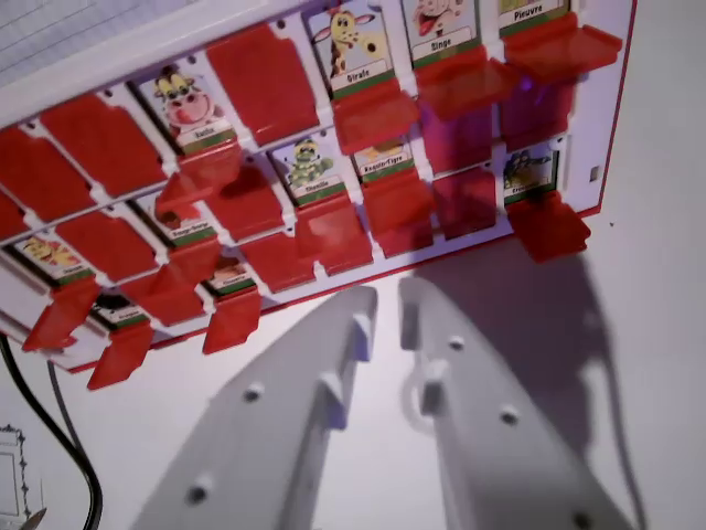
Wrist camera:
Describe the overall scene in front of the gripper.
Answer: A game board with rows of flaps and cartoon animal cards lies on a pale surface, with some flaps open and others closed. The two fingers of a gripper reach in from the bottom of the view. A dark cable and part of a lined sheet of paper are visible on the left side.
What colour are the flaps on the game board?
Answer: The flaps are red.
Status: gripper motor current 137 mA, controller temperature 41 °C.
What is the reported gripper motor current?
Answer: The reported gripper motor current is 137 mA.
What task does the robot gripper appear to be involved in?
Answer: It seems to be working with the flip-up flaps on a picture-card guessing game.
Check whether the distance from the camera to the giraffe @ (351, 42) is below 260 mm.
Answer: yes
